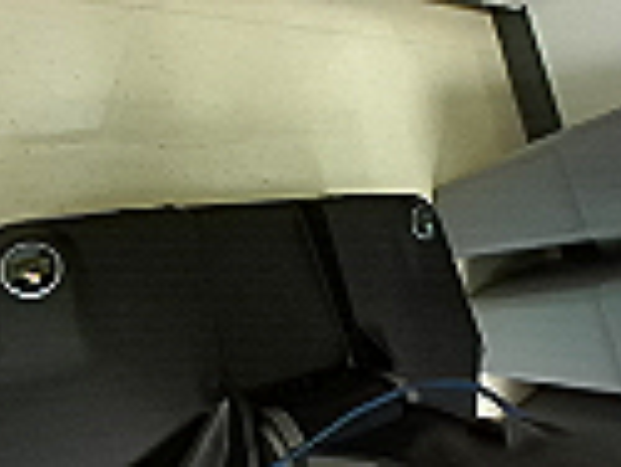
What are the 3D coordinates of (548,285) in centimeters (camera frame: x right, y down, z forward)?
(53.3, 11.7, 103.4)

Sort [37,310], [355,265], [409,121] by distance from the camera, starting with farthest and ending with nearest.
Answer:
1. [409,121]
2. [355,265]
3. [37,310]

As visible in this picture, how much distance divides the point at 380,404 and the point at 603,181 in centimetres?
67.1

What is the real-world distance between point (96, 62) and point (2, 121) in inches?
7.78

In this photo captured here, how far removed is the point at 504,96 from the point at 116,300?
1.411 m

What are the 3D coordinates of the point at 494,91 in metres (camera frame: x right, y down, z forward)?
(0.583, -0.451, 1.460)

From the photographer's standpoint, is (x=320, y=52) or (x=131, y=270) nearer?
(x=131, y=270)

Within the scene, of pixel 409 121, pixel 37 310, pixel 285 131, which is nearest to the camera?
pixel 37 310

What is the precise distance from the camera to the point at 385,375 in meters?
0.523

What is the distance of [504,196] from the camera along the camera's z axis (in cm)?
102.4

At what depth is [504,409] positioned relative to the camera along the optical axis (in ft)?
1.103

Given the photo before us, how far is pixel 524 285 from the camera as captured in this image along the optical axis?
3.649ft

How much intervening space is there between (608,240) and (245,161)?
0.800 metres

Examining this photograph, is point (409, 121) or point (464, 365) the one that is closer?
point (464, 365)

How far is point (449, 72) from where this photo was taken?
135.9 centimetres

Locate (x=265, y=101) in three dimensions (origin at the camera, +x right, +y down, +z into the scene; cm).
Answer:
(-9.8, -28.7, 97.9)

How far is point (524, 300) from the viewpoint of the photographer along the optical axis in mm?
1043

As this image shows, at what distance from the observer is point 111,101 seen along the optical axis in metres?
0.801

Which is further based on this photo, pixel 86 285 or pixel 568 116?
pixel 568 116

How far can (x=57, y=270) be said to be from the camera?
0.443m

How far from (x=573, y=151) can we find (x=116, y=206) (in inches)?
33.43

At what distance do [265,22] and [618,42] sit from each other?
100.2 cm

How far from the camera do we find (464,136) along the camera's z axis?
4.349ft
